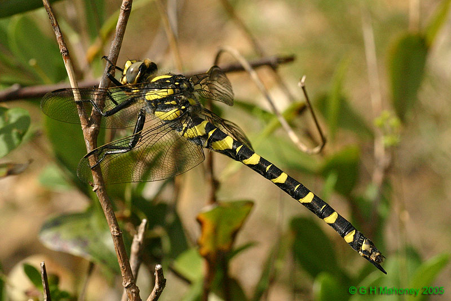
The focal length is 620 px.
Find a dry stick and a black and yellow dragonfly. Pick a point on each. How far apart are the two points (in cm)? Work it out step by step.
Dry stick: pixel (270, 99), depth ≈ 15.6 cm
Black and yellow dragonfly: pixel (178, 135), depth ≈ 15.0 cm
Difference across the image ≈ 2.5 cm
Depth difference = 15.6 - 15.0 = 0.6 cm
Straight-line distance = √(difference across the image² + depth difference²) = √(2.5² + 0.6²) = 2.6 cm
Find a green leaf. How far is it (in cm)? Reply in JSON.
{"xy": [406, 71], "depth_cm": 17.5}
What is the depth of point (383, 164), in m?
0.176
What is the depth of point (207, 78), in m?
0.153
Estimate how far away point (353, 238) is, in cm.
14.1
